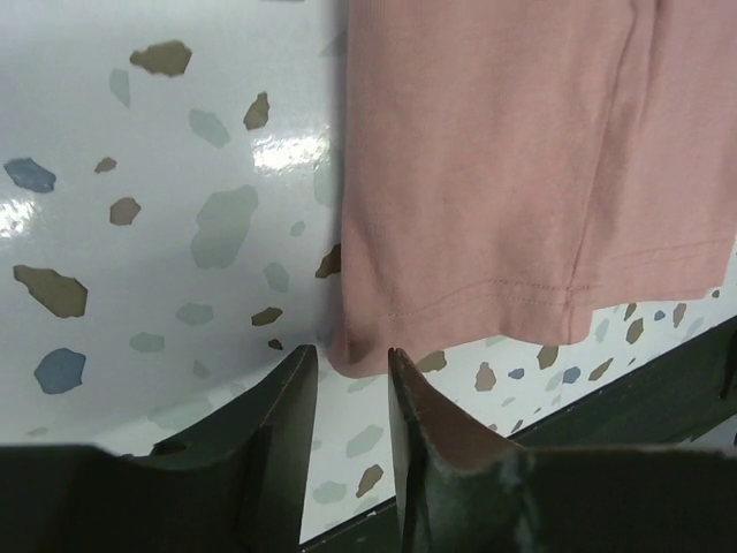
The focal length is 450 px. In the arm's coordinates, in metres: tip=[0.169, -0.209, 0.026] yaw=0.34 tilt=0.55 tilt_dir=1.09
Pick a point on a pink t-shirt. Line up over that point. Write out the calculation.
Pink t-shirt: at (507, 173)
Going straight down, the gripper lands at: (339, 338)
Offset right in the picture ≈ 0.066 m
Offset up in the picture ≈ 0.051 m
Picture right, in the arm's axes = (cos(yaw), sin(yaw)) = (cos(0.34), sin(0.34)) = (0.943, 0.333)
Picture up, in the arm's axes = (-sin(yaw), cos(yaw)) = (-0.333, 0.943)
Move = offset right · picture right + offset up · picture up = 0.066 · (0.943, 0.333) + 0.051 · (-0.333, 0.943) = (0.045, 0.070) m
New position = tip + move = (0.169, -0.209) + (0.045, 0.070) = (0.214, -0.139) m
Distance to move = √(0.045² + 0.070²) = 0.083 m
Lined up already (within 0.02 m)? 0.083 ≥ 0.02, so no
